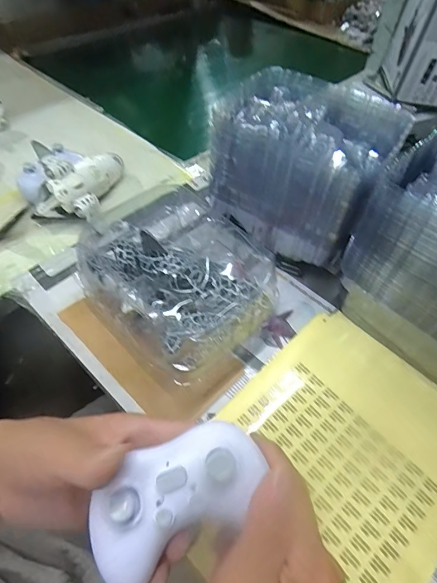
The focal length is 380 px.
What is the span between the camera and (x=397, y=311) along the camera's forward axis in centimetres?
41.2

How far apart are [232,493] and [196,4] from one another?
1405 millimetres

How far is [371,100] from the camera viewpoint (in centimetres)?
47.1

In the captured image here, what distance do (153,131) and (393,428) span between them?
1.434 metres

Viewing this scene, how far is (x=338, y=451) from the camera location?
36.9 cm

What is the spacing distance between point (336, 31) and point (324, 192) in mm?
982

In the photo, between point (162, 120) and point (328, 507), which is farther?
point (162, 120)

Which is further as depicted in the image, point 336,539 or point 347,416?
point 347,416

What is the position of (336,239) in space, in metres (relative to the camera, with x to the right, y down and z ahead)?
(0.142, -0.062, 0.452)

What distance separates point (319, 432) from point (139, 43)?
4.215 feet

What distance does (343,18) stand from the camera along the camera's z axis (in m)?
1.110

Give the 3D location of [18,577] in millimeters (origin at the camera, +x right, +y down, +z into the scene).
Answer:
(-208, 298, 392)

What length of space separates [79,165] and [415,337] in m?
0.490

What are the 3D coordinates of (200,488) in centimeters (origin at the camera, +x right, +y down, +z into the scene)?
(-1.0, 11.5, 21.9)

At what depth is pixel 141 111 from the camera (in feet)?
4.532

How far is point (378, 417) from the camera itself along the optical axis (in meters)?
0.394

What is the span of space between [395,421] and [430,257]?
0.568 feet

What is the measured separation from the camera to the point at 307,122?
42.0cm

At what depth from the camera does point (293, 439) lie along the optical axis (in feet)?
1.222

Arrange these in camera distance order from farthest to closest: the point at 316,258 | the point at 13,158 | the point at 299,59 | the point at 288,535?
1. the point at 299,59
2. the point at 13,158
3. the point at 316,258
4. the point at 288,535

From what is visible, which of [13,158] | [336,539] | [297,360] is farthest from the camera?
[13,158]

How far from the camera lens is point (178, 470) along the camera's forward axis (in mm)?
222

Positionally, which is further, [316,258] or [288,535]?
[316,258]
